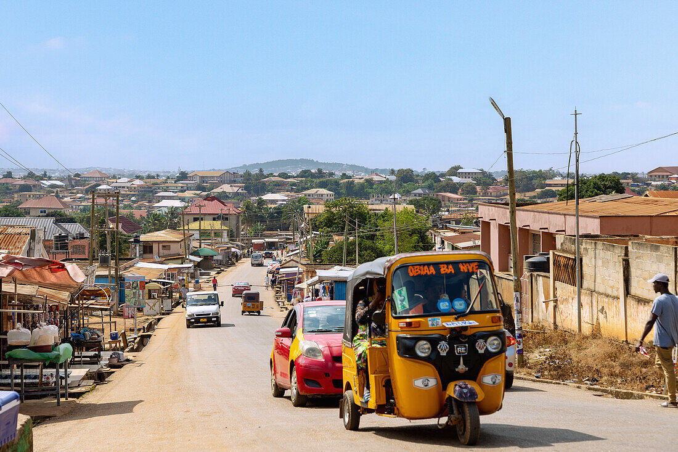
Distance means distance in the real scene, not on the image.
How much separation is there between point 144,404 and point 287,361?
3.12 metres

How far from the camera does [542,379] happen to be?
14.6 m

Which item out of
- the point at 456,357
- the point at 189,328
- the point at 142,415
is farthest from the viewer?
the point at 189,328

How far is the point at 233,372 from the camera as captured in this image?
57.4 ft

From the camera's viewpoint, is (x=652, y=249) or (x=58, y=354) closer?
(x=58, y=354)

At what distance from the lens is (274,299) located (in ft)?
201

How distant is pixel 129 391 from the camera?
14945 mm

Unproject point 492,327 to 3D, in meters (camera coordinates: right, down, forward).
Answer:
(1.65, 1.09, 7.14)

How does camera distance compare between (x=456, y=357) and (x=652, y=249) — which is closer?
(x=456, y=357)

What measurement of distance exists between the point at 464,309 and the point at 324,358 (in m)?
4.08

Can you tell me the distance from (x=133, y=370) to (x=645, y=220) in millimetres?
19921

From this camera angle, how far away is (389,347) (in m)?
7.19

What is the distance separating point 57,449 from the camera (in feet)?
28.0

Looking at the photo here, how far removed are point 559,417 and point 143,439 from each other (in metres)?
5.42

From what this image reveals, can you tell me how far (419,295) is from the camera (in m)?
7.13

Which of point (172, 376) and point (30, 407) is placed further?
point (172, 376)

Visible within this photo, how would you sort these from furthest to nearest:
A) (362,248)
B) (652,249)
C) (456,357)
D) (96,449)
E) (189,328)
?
1. (362,248)
2. (189,328)
3. (652,249)
4. (96,449)
5. (456,357)

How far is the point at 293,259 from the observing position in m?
77.6

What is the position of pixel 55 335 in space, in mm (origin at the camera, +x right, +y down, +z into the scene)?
(-5315, 2059, 12453)

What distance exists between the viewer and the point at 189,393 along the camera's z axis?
13.7 m

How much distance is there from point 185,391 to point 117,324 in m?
27.1

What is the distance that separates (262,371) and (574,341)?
28.4 feet

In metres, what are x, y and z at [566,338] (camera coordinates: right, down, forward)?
(6.60, 3.27, 19.23)
